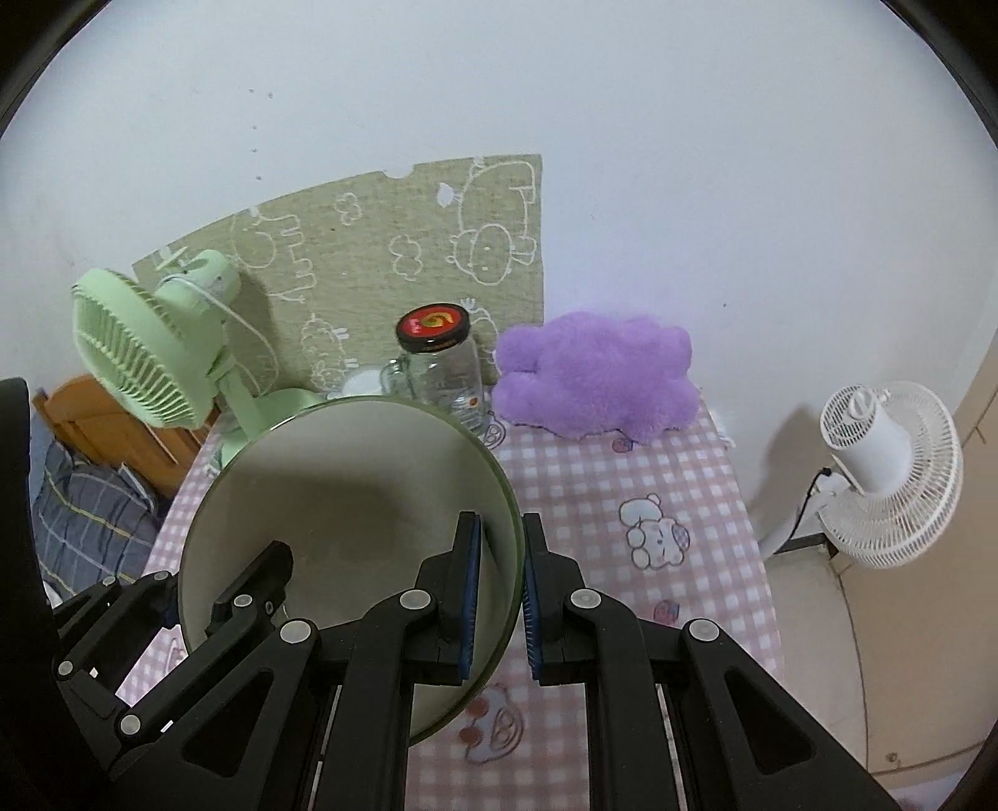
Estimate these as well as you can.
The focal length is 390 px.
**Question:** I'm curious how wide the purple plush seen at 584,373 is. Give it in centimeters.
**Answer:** I'd say 12.5 centimeters.

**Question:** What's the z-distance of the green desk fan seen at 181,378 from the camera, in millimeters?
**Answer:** It's 241 millimeters away.

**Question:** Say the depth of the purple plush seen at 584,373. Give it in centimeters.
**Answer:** Around 37.5 centimeters.

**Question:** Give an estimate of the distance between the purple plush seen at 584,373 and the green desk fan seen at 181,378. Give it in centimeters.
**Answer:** Straight line: 37.6 centimeters.

